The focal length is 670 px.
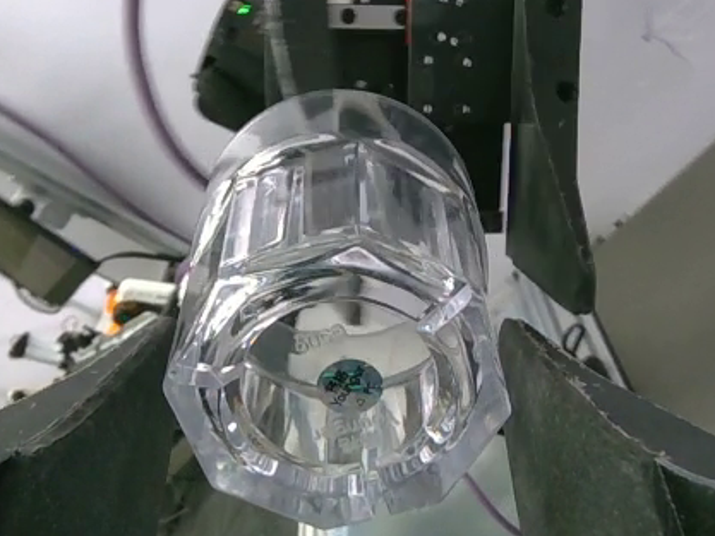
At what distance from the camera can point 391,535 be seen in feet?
2.901

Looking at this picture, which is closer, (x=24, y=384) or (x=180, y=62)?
(x=180, y=62)

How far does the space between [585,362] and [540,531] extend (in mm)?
673

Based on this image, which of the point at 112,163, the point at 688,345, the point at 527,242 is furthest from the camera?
the point at 112,163

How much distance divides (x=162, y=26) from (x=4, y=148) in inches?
10.01

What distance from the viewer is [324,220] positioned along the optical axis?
136 mm

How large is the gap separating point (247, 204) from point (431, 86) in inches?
4.69

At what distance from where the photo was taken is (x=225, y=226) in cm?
14.4

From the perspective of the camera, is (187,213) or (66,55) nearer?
(66,55)

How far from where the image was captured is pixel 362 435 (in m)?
0.138

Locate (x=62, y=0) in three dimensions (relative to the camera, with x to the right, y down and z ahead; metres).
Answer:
(-0.307, -0.278, 0.682)

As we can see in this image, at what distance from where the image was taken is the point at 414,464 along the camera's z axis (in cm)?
13.5

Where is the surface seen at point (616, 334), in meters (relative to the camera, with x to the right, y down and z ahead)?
(0.281, 0.072, 0.730)

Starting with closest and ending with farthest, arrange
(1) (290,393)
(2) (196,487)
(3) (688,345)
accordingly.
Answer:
(1) (290,393)
(3) (688,345)
(2) (196,487)

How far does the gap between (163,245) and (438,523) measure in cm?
48.8

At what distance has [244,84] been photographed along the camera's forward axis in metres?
0.311

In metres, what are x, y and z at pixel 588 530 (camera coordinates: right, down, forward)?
(0.030, 0.034, 0.088)

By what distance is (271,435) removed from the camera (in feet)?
0.437

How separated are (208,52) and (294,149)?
176mm

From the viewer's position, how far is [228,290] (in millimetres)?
125

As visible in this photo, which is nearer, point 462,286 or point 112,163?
point 462,286

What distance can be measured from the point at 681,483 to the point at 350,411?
0.262 ft

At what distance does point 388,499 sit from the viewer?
13.5cm
